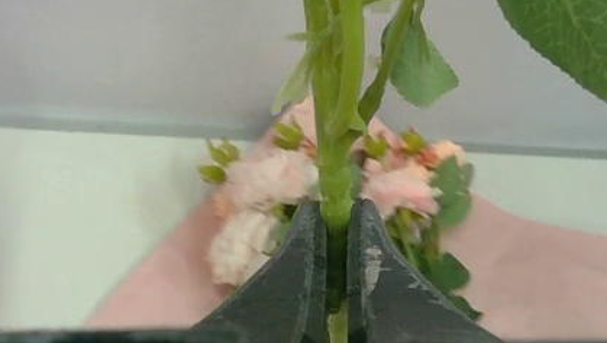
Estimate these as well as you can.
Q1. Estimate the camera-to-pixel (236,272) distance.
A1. About 51.0cm.

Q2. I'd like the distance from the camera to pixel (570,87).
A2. About 76.4cm.

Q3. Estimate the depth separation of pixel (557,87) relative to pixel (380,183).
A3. About 17.9cm.

